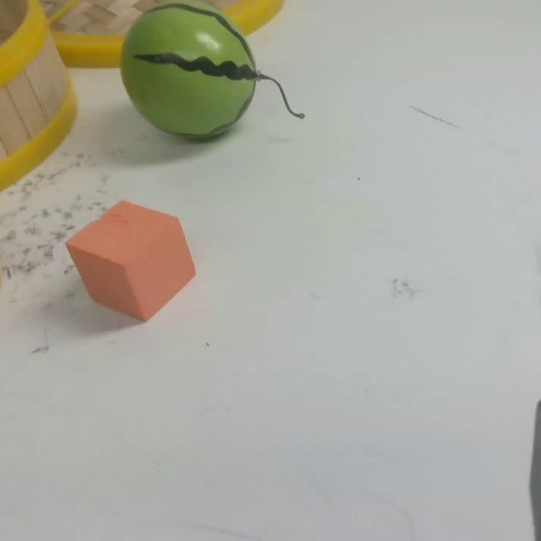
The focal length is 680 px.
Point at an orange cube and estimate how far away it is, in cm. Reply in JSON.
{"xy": [130, 246], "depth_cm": 29.6}
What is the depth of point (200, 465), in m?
0.254
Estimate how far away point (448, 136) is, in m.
0.403
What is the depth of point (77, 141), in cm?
43.1
